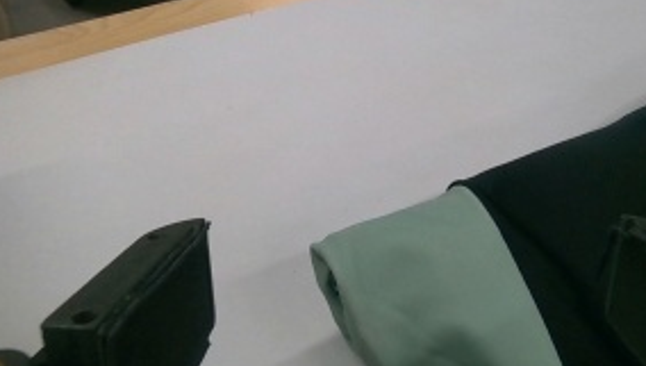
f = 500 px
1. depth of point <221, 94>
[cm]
About 28.8 centimetres.
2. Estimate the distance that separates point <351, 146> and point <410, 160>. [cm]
About 3.1 centimetres.
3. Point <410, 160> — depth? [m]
About 0.240 metres.
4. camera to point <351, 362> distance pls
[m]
About 0.169 metres.
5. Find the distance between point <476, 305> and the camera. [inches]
About 5.0 inches.
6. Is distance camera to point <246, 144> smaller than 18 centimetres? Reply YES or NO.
NO.
